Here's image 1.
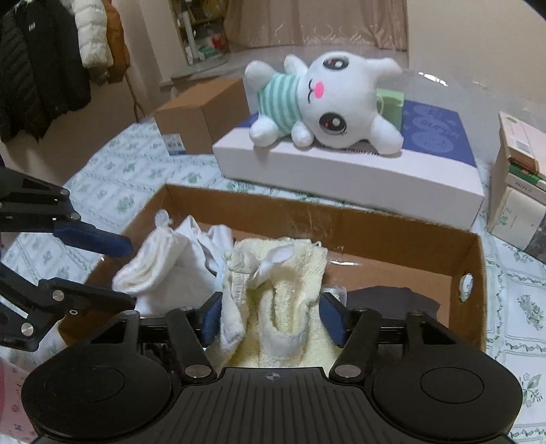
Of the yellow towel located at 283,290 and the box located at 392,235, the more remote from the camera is the box.
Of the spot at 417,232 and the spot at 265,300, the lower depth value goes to the spot at 265,300.
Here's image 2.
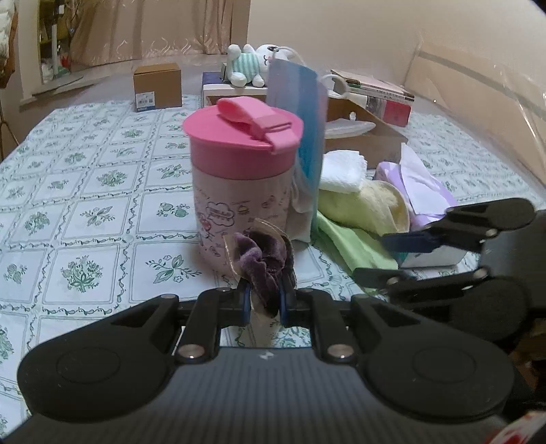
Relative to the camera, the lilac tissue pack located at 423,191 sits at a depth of 250 millimeters.
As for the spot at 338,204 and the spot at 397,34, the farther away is the spot at 397,34.
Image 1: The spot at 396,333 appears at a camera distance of 76 millimeters.
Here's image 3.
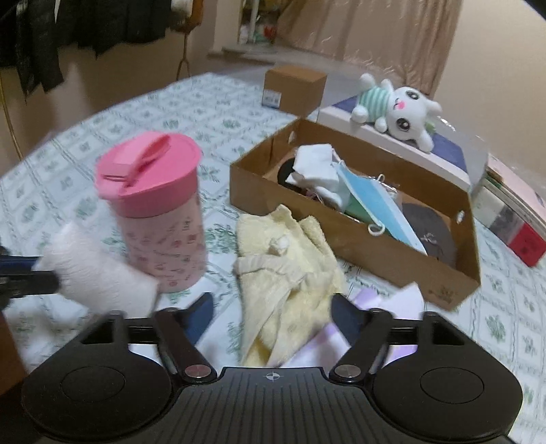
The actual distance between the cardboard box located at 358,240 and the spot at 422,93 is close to 1849 millimeters.
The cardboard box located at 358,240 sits 265 millimeters from the camera.
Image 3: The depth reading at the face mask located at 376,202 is 332 millimeters.
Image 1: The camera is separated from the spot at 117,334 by 73 millimeters.
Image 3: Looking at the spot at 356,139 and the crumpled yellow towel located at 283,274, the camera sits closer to the crumpled yellow towel located at 283,274.
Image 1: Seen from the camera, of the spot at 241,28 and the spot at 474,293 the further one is the spot at 241,28.
